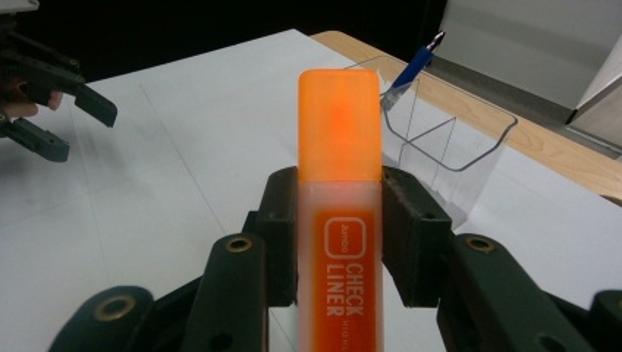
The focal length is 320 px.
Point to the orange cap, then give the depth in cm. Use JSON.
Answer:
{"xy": [338, 125], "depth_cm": 8.5}

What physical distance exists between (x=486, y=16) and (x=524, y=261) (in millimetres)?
1622

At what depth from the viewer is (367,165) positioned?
0.085 m

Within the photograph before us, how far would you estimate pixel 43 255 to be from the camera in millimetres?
261

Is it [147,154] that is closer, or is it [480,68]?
[147,154]

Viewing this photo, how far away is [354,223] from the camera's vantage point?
0.268 ft

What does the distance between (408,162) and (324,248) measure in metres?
0.162

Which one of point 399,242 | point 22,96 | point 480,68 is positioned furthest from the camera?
point 480,68

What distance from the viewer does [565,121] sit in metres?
1.383

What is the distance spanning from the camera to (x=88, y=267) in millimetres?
252

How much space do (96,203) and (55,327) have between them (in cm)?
11.8

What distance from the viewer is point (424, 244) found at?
0.070m

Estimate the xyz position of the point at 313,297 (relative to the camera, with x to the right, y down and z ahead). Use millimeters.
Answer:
(1, 30, 80)

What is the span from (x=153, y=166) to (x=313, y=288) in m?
0.311

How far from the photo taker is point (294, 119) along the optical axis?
1.293ft

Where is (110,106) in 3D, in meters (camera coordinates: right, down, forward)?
(-0.190, -0.066, 0.302)

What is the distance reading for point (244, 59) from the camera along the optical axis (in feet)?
1.705

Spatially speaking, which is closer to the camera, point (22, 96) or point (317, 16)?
point (22, 96)

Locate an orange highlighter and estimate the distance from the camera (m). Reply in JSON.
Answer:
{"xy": [339, 213], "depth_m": 0.082}
